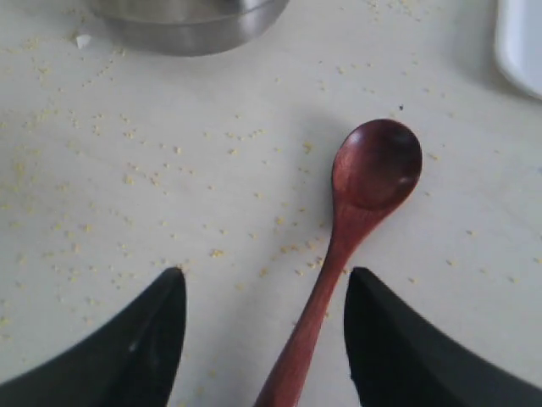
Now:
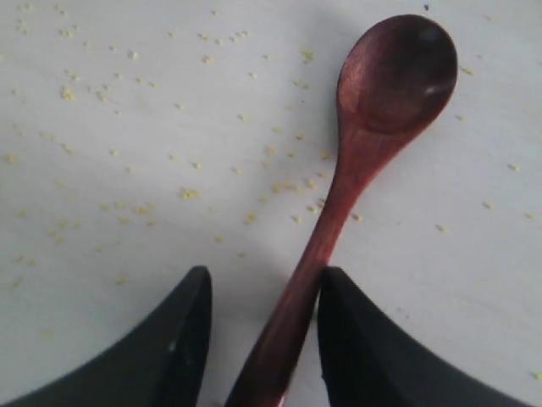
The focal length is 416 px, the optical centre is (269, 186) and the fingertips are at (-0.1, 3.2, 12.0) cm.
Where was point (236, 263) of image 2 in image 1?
[253, 306]
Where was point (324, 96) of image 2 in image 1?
[321, 178]
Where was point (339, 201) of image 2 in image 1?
[334, 260]
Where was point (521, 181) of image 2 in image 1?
[476, 243]
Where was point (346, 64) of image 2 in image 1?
[338, 154]
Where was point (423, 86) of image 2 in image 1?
[397, 176]
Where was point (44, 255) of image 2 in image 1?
[106, 298]
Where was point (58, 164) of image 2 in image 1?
[121, 231]
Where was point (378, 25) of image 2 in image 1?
[362, 125]
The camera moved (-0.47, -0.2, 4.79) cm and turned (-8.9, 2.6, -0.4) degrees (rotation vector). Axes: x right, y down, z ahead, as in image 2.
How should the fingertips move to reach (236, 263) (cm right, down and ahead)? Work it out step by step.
Same point in image 1: (253, 306)
Lens distortion: small
With the camera's turn undone = (253, 306) rotated by (8.9, -2.6, 0.4) degrees = (234, 239)
Disparity in y = 239 − 263 = -24 px
Pixels from centre = 239 − 186 = 53 px
Depth = (focal length × move down − pixels from centre × move ahead) / disparity = (416 × (-0.2) − 53 × 4.79) / (-24) = (-83.2 − 253.87) / (-24) = -337.07 / (-24) = 14.0 cm
Right of the camera = (x − centre x) × depth / focal length = (236 − 269) × 14.0 / 416 = -1.1 cm
Down from the camera = (y − centre y) × depth / focal length = (263 − 186) × 14.0 / 416 = 2.6 cm
From the fingertips = (right, down, depth) − fingertips = (-1.1, 2.6, 14.0) − (-0.1, 3.2, 12.0) = (-1.0, -0.6, 2.0) cm
Between the fingers? no
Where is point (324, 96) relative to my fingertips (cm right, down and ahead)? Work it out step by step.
Same point in image 1: (321, 178)
Lens distortion: small
With the camera's turn undone = (321, 178) rotated by (8.9, -2.6, 0.4) degrees = (303, 113)
Disparity in x = 303 − 324 = -21 px
Pixels from centre = 303 − 269 = 34 px
Depth = (focal length × move right − pixels from centre × move ahead) / disparity = (416 × (-0.47) − 34 × 4.79) / (-21) = (-195.52 − 162.86) / (-21) = -358.38 / (-21) = 17.1 cm
Right of the camera = (x − centre x) × depth / focal length = (324 − 269) × 17.1 / 416 = 2.3 cm
Down from the camera = (y − centre y) × depth / focal length = (96 − 186) × 17.1 / 416 = -3.7 cm
From the fingertips = (right, down, depth) − fingertips = (2.3, -3.7, 17.1) − (-0.1, 3.2, 12.0) = (2.4, -6.9, 5.1) cm
Between the fingers? no
